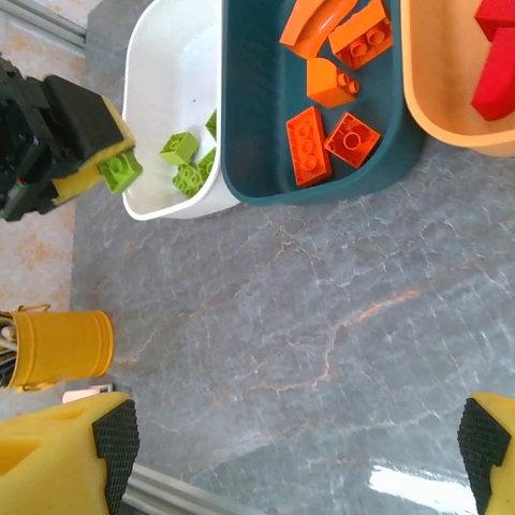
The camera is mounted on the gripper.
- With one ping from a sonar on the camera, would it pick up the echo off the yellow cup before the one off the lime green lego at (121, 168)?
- No.
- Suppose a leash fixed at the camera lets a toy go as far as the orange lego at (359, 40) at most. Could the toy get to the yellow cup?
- No.
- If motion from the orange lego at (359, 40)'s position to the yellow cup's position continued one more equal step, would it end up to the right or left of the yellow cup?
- Left.
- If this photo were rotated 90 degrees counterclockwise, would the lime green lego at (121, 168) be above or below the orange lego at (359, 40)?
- Below.
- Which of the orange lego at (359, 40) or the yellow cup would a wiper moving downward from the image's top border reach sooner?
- The orange lego.
